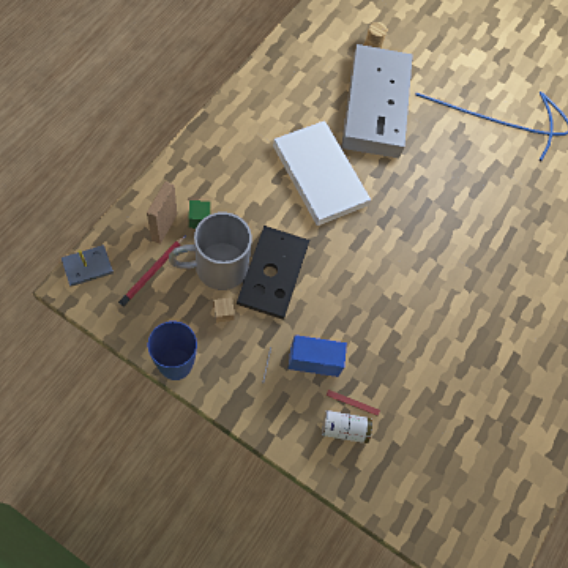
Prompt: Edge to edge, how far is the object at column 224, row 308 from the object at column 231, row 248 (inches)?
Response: 0.9 in

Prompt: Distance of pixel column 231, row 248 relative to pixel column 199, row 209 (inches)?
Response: 2.9 in

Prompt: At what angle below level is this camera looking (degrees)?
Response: 67 deg

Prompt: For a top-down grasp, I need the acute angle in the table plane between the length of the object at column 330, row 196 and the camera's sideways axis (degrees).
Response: 64 deg

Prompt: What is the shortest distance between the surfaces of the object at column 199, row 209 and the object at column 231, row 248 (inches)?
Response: 0.9 in

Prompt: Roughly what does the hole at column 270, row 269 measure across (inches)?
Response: 0.8 in

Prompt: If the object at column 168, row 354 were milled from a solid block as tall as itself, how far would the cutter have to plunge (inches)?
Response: 3.6 in

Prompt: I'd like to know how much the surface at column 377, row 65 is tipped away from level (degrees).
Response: 0 deg

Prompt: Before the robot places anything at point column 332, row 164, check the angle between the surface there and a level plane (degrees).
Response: 0 deg

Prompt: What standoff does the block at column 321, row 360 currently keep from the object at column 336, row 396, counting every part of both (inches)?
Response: 0.8 in

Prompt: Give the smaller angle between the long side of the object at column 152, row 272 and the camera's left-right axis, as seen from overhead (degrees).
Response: 53 deg

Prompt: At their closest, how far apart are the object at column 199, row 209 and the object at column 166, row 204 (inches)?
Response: 0.7 in

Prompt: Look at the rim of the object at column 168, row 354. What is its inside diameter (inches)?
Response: 2.2 in

